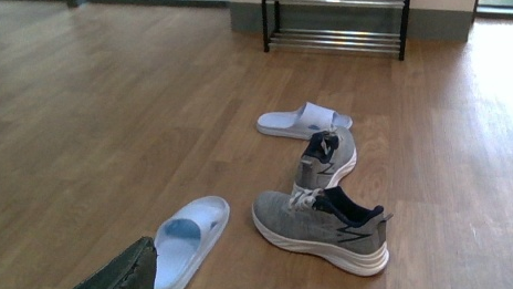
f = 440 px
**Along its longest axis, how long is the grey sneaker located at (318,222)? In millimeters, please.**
At full length, the grey sneaker located at (318,222) measures close to 254 millimeters.

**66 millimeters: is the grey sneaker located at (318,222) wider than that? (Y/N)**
Y

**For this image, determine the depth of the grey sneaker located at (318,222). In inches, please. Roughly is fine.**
The grey sneaker located at (318,222) appears at a camera distance of 29 inches.

